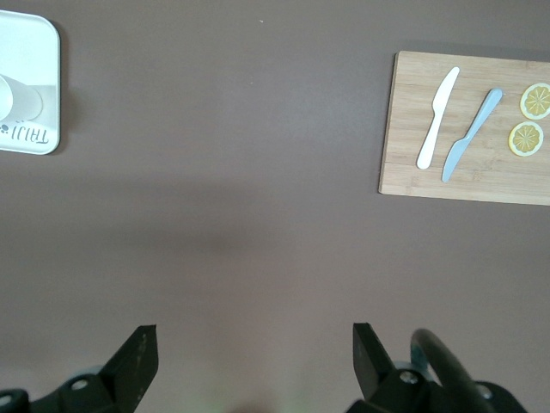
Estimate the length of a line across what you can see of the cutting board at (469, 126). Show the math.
True span: about 24.1 cm
Opposite edges: (464, 199), (475, 57)
Apparent span = sqrt((475 - 464)^2 + (199 - 57)^2) = 142 px
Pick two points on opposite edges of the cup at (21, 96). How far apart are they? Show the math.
True span: about 5.6 cm
Opposite edges: (21, 83), (21, 120)
Apparent span = 120 - 83 = 37 px
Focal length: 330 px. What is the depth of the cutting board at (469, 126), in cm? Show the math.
Depth = focal length * true span / apparent span = 330 * 24.1 / 142 = 56.0 cm
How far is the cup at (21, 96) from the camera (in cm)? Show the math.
Depth = focal length * true span / apparent span = 330 * 5.6 / 37 = 49.9 cm
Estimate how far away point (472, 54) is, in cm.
56.1
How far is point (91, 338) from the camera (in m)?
0.647
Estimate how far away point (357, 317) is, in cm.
64.9
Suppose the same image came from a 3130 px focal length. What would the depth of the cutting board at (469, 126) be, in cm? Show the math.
Depth = focal length * true span / apparent span = 3130 * 24.1 / 142 = 531.2 cm
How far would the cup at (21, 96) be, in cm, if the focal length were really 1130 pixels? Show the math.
Depth = focal length * true span / apparent span = 1130 * 5.6 / 37 = 171.0 cm
